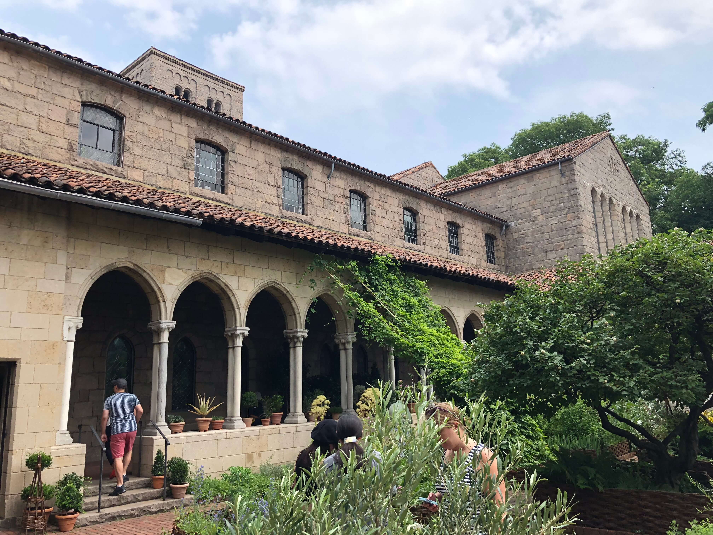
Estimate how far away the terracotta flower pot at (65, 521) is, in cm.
687.9
